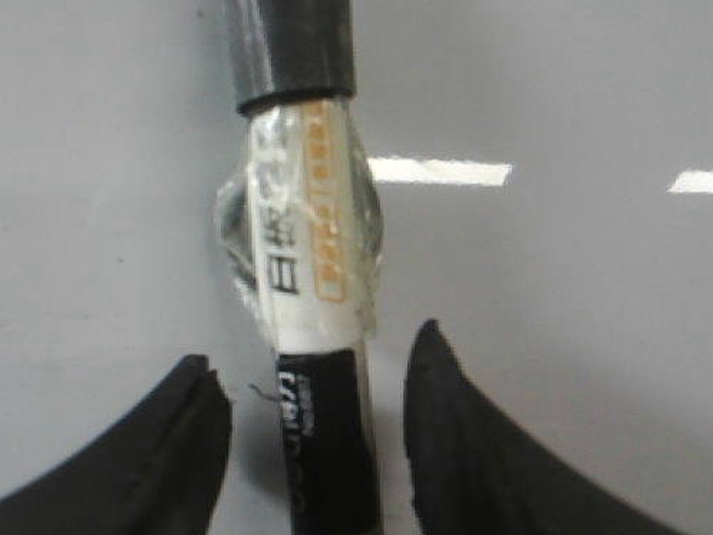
What depth would a depth sensor at the camera report for the point at x=505, y=453, in cm? A rough figure will do. Leave out the unit.
9
Which of these is closer to the viewer: the point at x=563, y=501 or the point at x=316, y=396?
point at x=563, y=501
Is the point at x=564, y=431 in excess of 10 cm from the lens? Reply YES or NO.
YES
